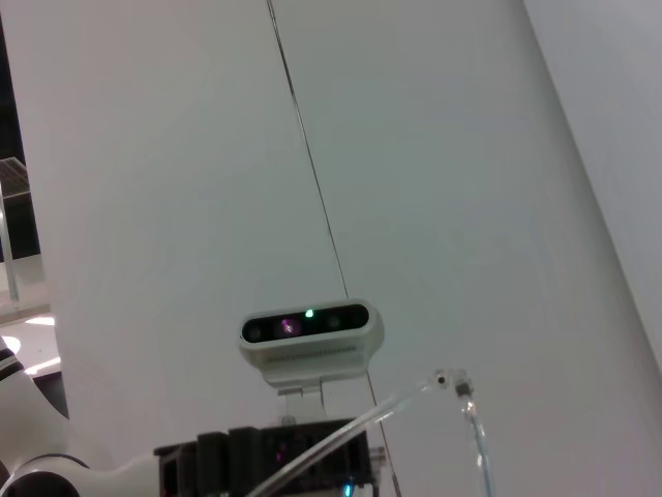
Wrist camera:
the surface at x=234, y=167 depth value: 91.1 cm
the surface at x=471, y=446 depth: 85.7 cm
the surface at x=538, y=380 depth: 87.3 cm
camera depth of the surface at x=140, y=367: 85.5 cm
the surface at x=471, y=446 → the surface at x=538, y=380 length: 13.1 cm
